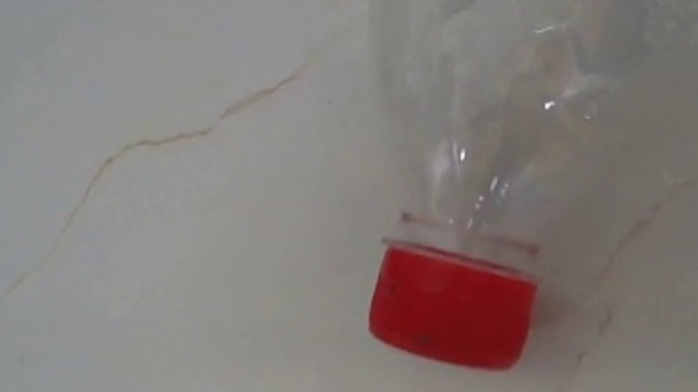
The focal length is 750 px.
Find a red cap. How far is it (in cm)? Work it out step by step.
Pixel: (442, 306)
Edges: (375, 289), (529, 328)
Apparent size = √((529 - 375)² + (328 - 289)²) = 159 px
Physical size ≈ 3.0 cm
Distance = focal length × physical size / apparent size = 750 × 3.0 / 159 = 14.2 cm
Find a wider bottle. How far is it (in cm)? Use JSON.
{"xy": [519, 10], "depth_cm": 14.8}
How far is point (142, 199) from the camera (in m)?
0.219
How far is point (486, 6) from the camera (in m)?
0.147
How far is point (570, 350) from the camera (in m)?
0.161
